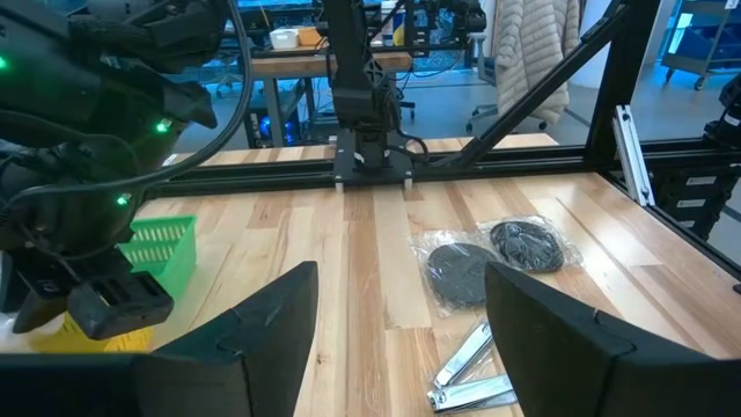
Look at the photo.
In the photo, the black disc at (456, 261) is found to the right of the gripper.
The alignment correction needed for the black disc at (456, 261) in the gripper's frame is 8.1 cm to the right and 13.6 cm down.
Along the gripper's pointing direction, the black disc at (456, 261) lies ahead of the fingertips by 27.2 cm.
